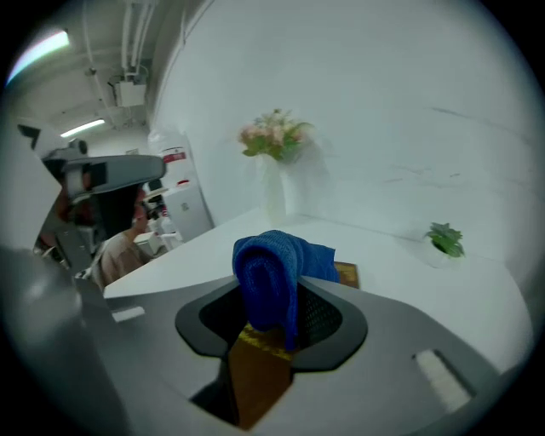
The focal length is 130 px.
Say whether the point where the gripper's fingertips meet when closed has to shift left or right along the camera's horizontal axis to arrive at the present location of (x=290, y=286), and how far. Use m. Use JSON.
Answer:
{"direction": "right", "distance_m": 0.019}

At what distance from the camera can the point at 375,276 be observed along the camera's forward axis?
0.597 ft

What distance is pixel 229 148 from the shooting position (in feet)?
1.779

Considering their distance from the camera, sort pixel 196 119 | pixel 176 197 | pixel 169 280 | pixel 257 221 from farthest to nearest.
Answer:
1. pixel 176 197
2. pixel 196 119
3. pixel 257 221
4. pixel 169 280

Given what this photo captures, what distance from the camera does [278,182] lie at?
1.069ft

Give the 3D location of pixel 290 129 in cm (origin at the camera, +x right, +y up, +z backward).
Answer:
(4.0, 20.4, -27.4)

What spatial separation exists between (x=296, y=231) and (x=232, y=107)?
1.787ft

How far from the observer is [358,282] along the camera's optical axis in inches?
5.27

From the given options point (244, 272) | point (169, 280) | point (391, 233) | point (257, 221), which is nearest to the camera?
point (244, 272)

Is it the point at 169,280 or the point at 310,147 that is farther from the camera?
the point at 310,147

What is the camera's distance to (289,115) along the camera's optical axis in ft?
0.969

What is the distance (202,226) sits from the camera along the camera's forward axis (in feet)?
3.421

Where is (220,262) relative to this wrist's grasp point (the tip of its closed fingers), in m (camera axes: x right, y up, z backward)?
(-0.113, -0.056, -0.155)

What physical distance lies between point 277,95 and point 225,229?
44.8cm

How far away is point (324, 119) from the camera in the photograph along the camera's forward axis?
10.51 inches

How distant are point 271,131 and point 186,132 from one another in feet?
3.236

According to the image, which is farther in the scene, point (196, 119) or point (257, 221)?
point (196, 119)

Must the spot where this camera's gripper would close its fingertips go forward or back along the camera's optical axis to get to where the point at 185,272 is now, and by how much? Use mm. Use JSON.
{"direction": "forward", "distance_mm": 126}

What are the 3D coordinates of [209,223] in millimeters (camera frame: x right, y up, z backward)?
(-589, -89, -1084)

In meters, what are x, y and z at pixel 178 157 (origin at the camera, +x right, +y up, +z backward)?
(-0.757, 0.449, -0.825)

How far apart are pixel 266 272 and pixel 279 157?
33.6 cm

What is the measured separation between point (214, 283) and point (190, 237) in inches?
44.75

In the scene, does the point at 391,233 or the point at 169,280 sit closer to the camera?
the point at 169,280

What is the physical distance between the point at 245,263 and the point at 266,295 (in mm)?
29

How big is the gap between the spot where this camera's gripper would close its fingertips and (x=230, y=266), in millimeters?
178

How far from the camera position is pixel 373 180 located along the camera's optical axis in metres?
0.256

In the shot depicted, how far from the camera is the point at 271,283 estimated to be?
0.275 feet
